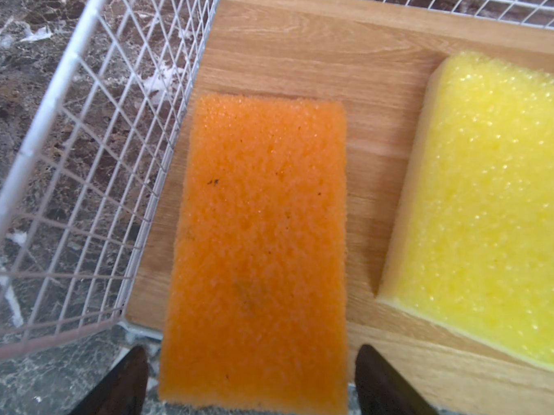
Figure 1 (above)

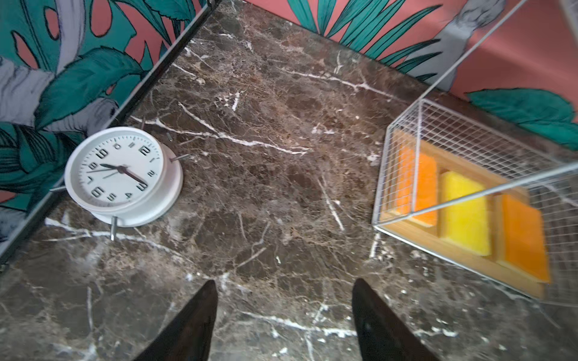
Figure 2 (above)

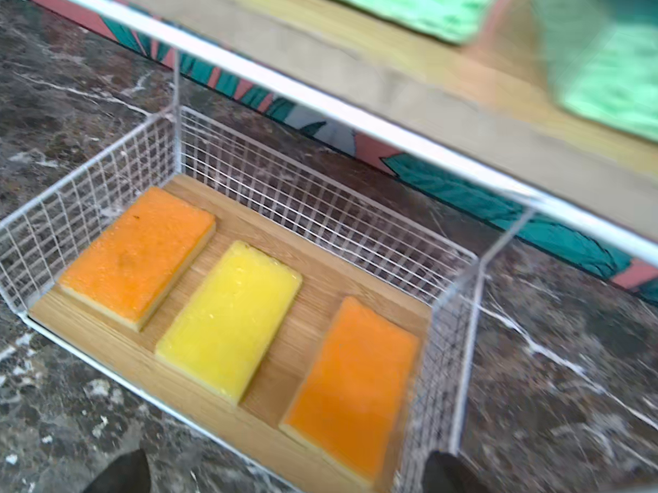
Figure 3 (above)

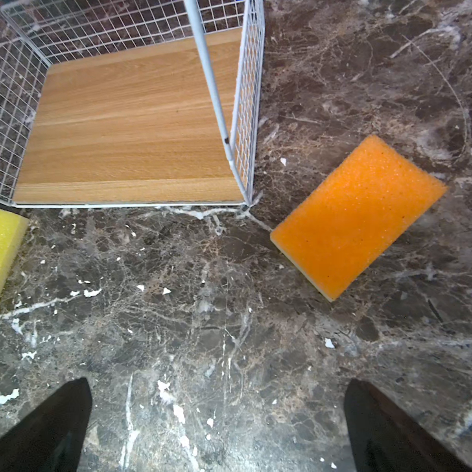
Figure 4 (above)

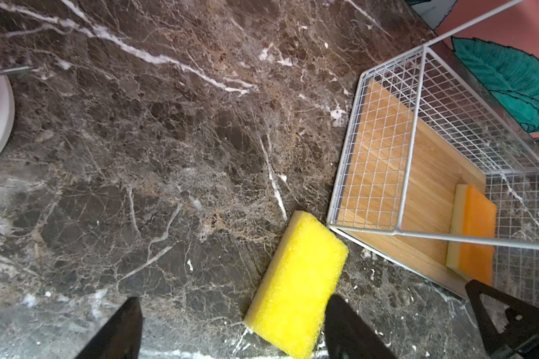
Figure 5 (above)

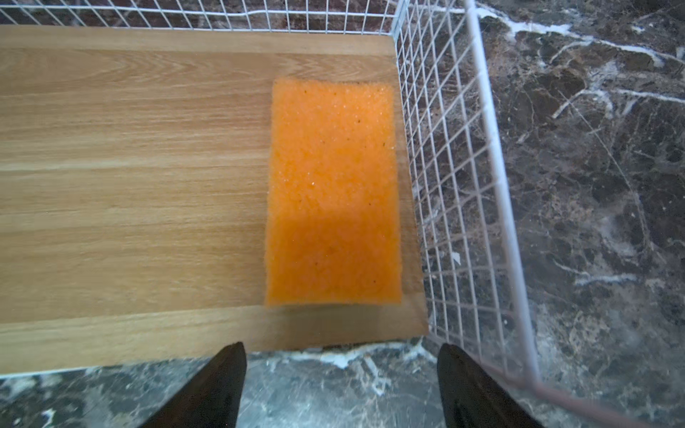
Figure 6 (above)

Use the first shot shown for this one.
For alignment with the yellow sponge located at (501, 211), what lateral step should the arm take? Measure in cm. right by 10 centimeters
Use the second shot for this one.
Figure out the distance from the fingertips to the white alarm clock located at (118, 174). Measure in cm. around 25 centimeters
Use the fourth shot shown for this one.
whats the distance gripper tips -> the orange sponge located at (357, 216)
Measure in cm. around 18 centimeters
